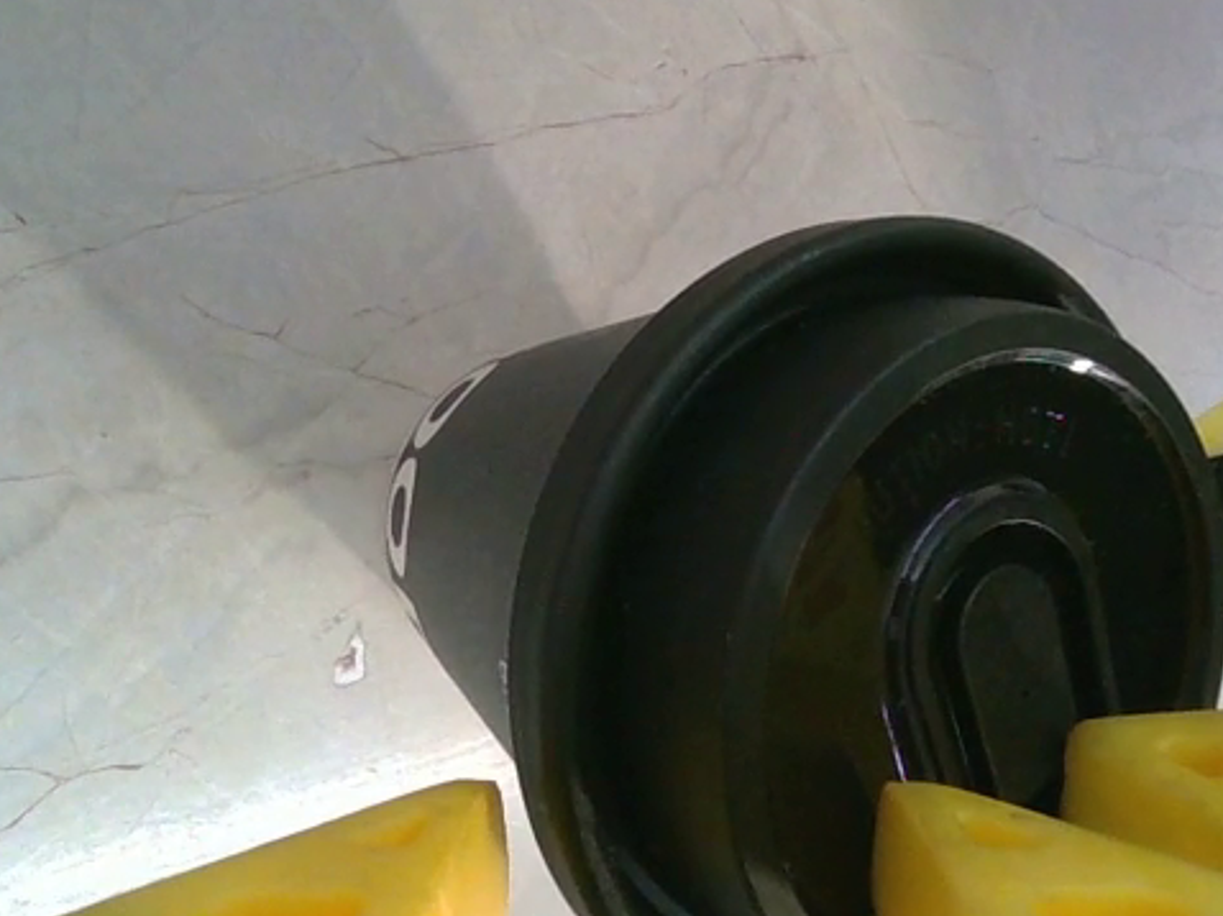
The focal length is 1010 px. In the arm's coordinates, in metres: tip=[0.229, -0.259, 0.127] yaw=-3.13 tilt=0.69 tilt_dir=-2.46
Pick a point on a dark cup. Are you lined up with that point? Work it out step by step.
Dark cup: pixel (809, 536)
Going straight down, the gripper lands at: (692, 836)
Gap right in the image ≈ 0.004 m
Gap up in the image ≈ 0.029 m
Image right, in the arm's axes = (cos(yaw), sin(yaw)) = (cos(-3.13), sin(-3.13)) = (-1.000, -0.012)
Image up, in the arm's axes = (-sin(yaw), cos(yaw)) = (0.012, -1.000)
Move = gap right × image right + gap up × image up = 0.004 × (-1.000, -0.012) + 0.029 × (0.012, -1.000) = (-0.004, -0.029) m
Goal = tip + move = (0.229, -0.259) + (-0.004, -0.029) = (0.225, -0.288) m
Length of the move = √((-0.004)² + (-0.029)²) = 0.029 m
Lined up (within 0.02 m)? 0.029 ≥ 0.02, so no
